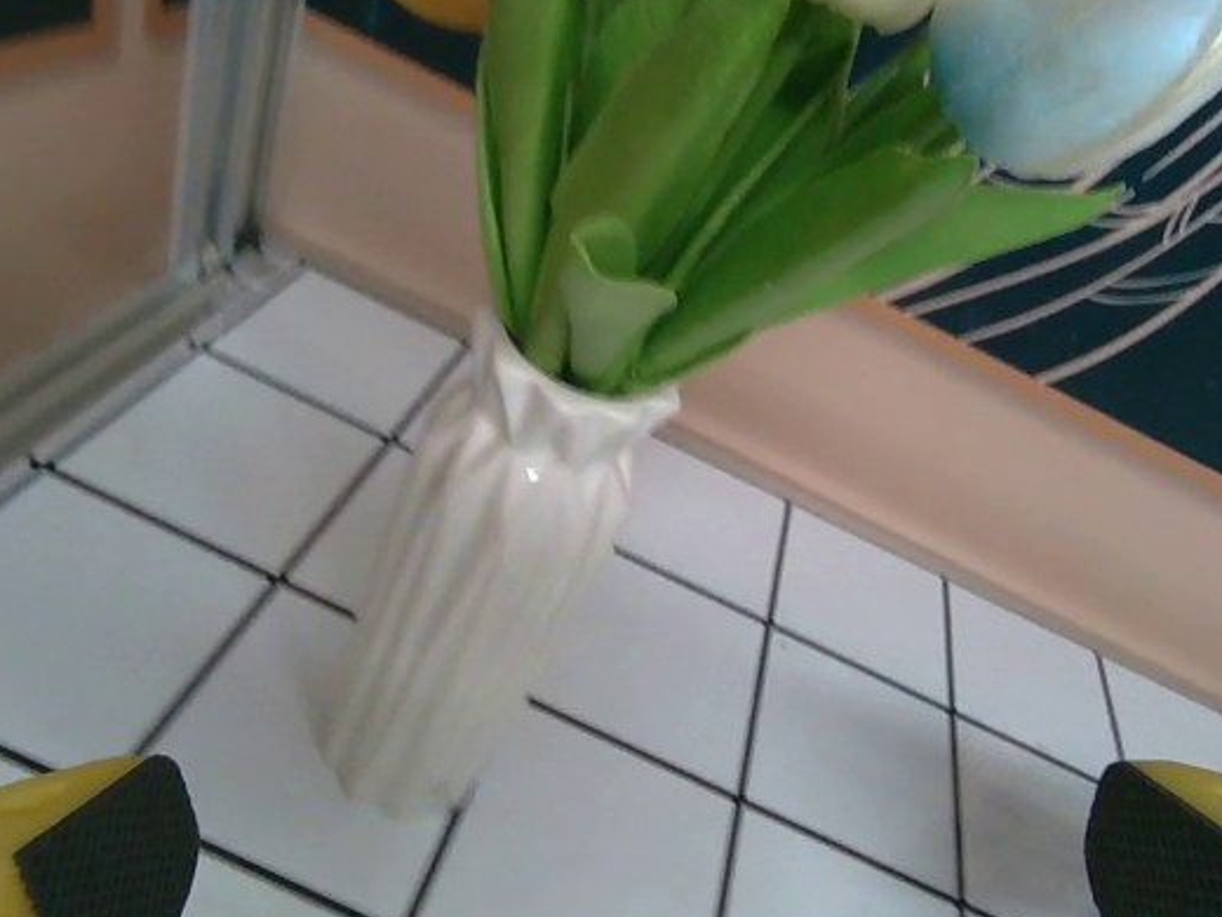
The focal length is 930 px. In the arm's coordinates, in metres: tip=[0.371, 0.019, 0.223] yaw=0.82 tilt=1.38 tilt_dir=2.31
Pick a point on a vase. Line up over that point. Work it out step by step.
Vase: pixel (480, 577)
Where the gripper would land: below the picture
Offset right in the picture ≈ -0.005 m
Offset up in the picture ≈ 0.111 m
Picture right, in the arm's axes = (cos(yaw), sin(yaw)) = (cos(0.82), sin(0.82)) = (0.682, 0.731)
Picture up, in the arm's axes = (-sin(yaw), cos(yaw)) = (-0.731, 0.682)
Move = offset right × picture right + offset up × picture up = -0.005 × (0.682, 0.731) + 0.111 × (-0.731, 0.682) = (-0.085, 0.072) m
New position = tip + move = (0.371, 0.019) + (-0.085, 0.072) = (0.286, 0.091) m
Length of the move = √((-0.085)² + 0.072²) = 0.111 m
Already lined up (within 0.02 m)? 0.111 ≥ 0.02, so no
